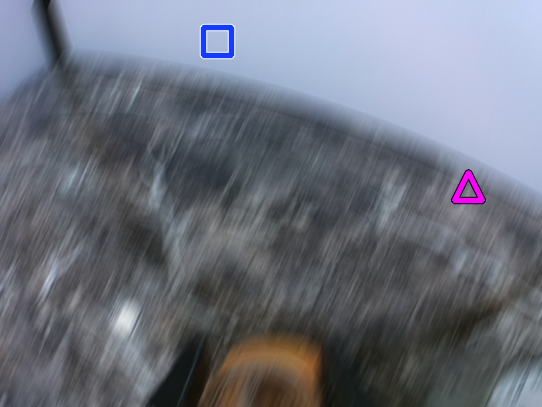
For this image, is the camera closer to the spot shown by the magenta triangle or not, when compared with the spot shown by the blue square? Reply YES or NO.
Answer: YES
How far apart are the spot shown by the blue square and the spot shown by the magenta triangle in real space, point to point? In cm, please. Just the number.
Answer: 40.7
